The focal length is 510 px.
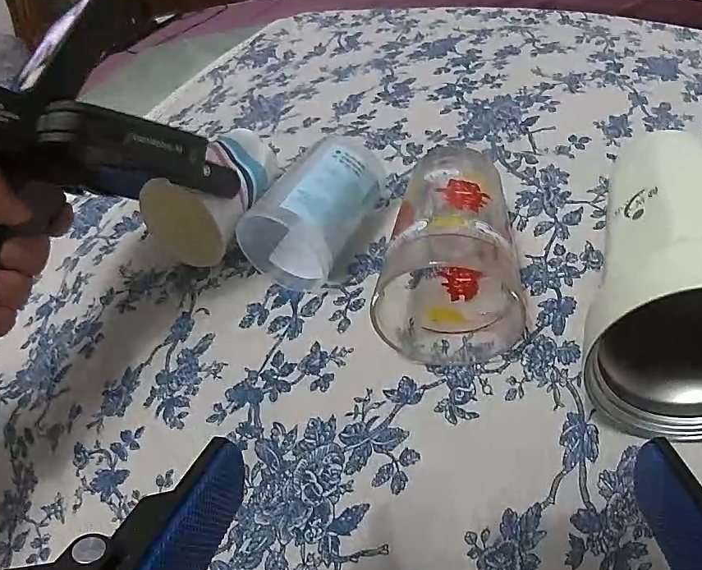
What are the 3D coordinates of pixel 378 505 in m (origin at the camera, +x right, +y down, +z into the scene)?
(0.009, 0.091, 0.197)

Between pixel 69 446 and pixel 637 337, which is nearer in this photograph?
pixel 637 337

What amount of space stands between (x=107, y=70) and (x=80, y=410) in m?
1.372

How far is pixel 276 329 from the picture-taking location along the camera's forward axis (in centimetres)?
27.9

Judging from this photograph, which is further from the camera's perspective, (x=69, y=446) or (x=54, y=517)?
(x=69, y=446)

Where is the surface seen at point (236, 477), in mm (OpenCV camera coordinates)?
(-29, 45, 114)

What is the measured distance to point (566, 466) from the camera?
185mm

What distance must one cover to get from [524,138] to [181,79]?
1.707 feet

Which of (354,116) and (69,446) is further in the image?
(354,116)

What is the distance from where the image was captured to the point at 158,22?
1.546 metres

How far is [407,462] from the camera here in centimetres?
20.6

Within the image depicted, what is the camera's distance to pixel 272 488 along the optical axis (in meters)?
0.215

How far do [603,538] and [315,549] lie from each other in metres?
0.116

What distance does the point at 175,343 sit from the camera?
0.961 feet

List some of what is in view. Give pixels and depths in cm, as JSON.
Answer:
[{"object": "cream steel-lined tumbler", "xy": [688, 277], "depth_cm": 12.9}, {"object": "frosted plastic cup", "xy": [309, 216], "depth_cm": 26.0}]

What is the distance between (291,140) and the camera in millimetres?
420

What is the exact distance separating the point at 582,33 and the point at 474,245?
1.355 feet

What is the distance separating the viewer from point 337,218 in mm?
274
